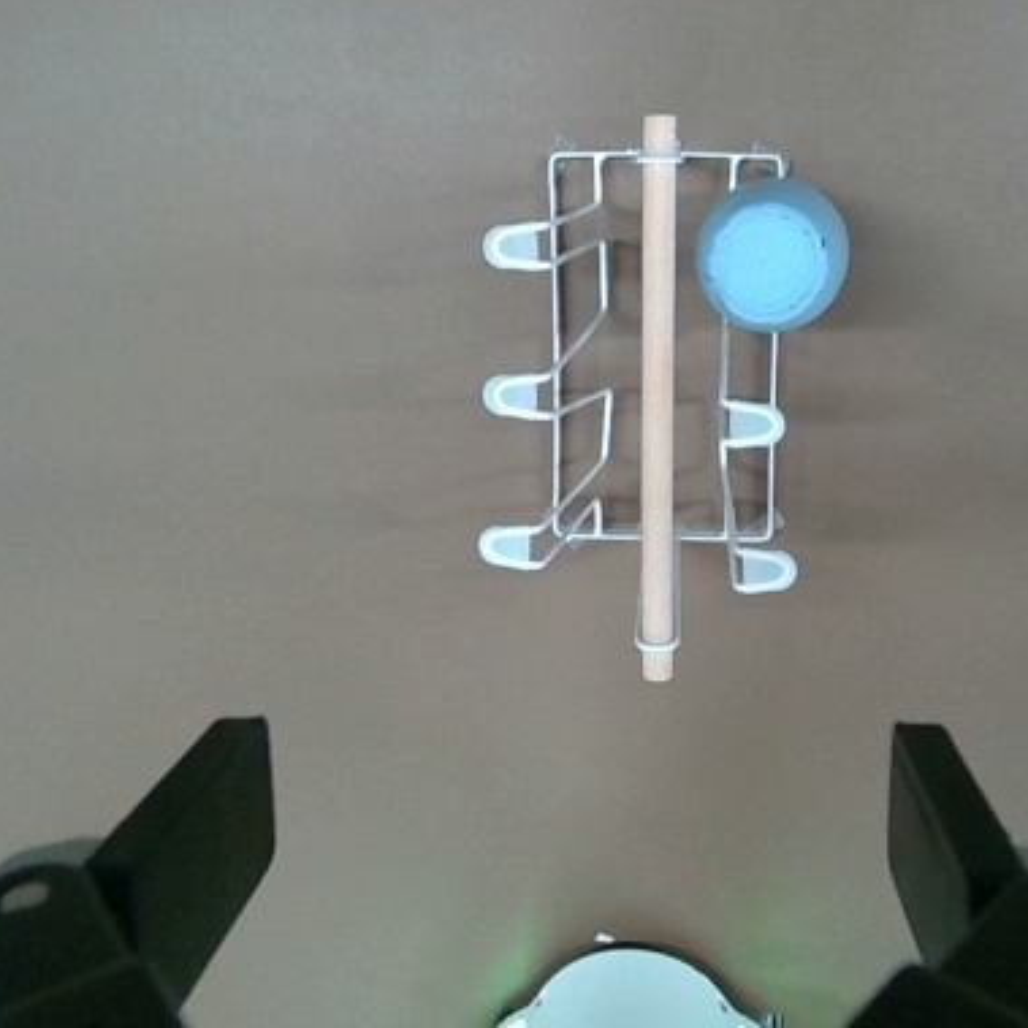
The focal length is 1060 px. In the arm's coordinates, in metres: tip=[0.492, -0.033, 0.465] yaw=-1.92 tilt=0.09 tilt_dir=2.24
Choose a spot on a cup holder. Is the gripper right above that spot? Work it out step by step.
Cup holder: pixel (657, 408)
Spot straight below the gripper: (656, 417)
Error right in the image: about 0.001 m
Error up in the image: about 0.004 m
Image right, in the arm's axes = (cos(yaw), sin(yaw)) = (cos(-1.92), sin(-1.92)) = (-0.342, -0.940)
Image up, in the arm's axes = (-sin(yaw), cos(yaw)) = (0.940, -0.342)
Move = error right * image right + error up * image up = 0.001 * (-0.342, -0.940) + 0.004 * (0.940, -0.342) = (0.003, -0.002) m
Goal = tip + move = (0.492, -0.033) + (0.003, -0.002) = (0.495, -0.035) m
Distance to move = sqrt(0.003^2 + (-0.002)^2) = 0.004 m
Lined up (within 0.02 m)? 0.004 < 0.02, so yes
